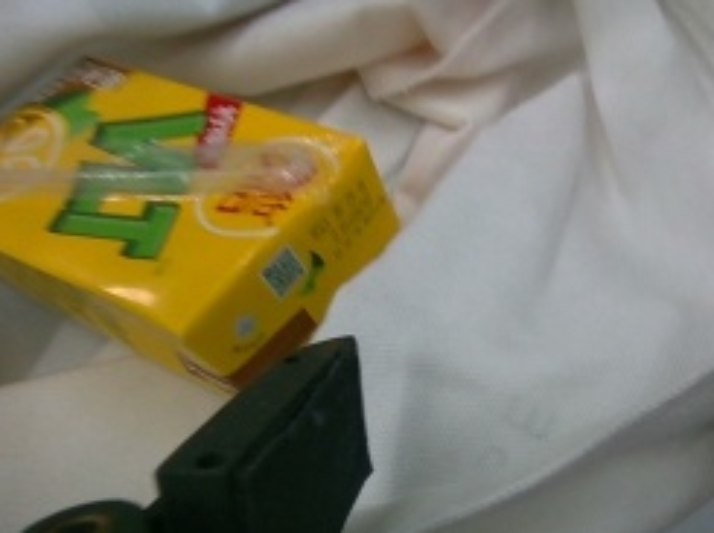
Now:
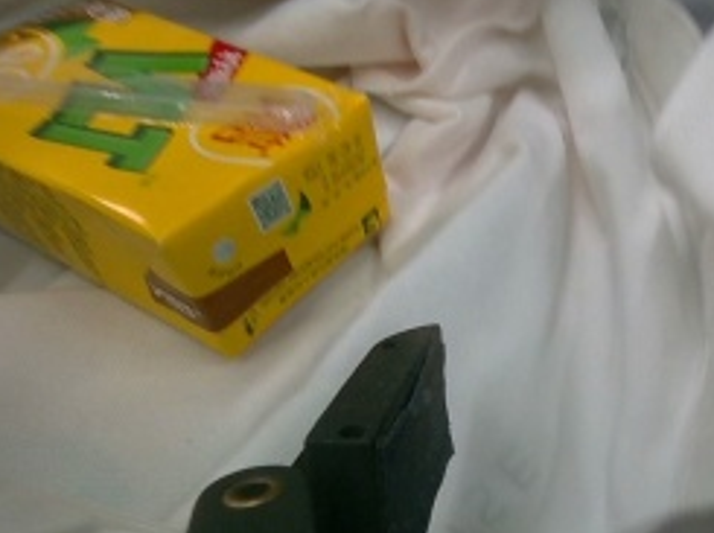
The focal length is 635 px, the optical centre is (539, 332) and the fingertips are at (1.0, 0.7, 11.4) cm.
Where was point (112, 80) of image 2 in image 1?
[116, 155]
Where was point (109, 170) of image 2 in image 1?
[124, 260]
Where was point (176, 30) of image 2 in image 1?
[170, 87]
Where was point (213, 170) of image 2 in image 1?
[222, 246]
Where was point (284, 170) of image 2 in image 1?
[290, 235]
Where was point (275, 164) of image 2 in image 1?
[280, 231]
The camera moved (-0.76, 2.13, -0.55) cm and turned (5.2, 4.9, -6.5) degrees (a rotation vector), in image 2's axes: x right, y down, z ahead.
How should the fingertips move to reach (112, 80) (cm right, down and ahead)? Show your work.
Same point in image 1: (116, 155)
Lens distortion: small
Corrected for the turn = (116, 155) rotated by (-5.2, -4.9, 6.5) degrees = (66, 156)
Shift in y = 156 − 80 = 76 px
Pixels from centre = 156 − 332 = -176 px
Depth = (focal length × move down − pixels from centre × move ahead) ÷ shift = (635 × 2.13 − (-176) × (-0.55)) ÷ 76 = (1352.55 − 96.8) ÷ 76 = 1255.75 ÷ 76 = 16.5 cm
Right of the camera ≈ -11.3 cm
Down from the camera ≈ -6.6 cm
From the fingertips = (right, down, depth) − fingertips = (-11.3, -6.6, 16.5) − (1.0, 0.7, 11.4) = (-12.3, -7.3, 5.1) cm
Between the fingers? no
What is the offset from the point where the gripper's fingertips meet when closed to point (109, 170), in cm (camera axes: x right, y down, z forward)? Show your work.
Same point in image 1: (124, 260)
Lens distortion: small
Corrected for the turn = (124, 260) rotated by (-5.2, -4.9, 6.5) degrees = (55, 263)
Shift in y = 263 − 170 = 93 px
Pixels from centre = 263 − 332 = -69 px
Depth = (focal length × move down − pixels from centre × move ahead) ÷ shift = (635 × 2.13 − (-69) × (-0.55)) ÷ 93 = (1352.55 − 37.95) ÷ 93 = 1314.6 ÷ 93 = 14.1 cm
Right of the camera ≈ -9.7 cm
Down from the camera ≈ -3.7 cm
From the fingertips = (right, down, depth) − fingertips = (-9.7, -3.7, 14.1) − (1.0, 0.7, 11.4) = (-10.7, -4.4, 2.7) cm
Between the fingers? no
